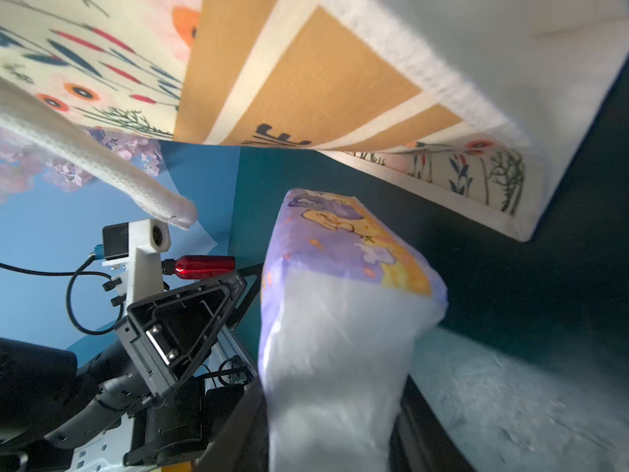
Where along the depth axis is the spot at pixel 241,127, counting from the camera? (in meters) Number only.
0.13
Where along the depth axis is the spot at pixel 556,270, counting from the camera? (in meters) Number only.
0.13
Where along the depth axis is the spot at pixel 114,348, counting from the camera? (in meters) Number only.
0.23
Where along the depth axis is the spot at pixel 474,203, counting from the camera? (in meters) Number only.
0.17
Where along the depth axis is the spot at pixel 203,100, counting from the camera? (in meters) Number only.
0.11
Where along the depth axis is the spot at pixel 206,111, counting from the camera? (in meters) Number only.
0.12
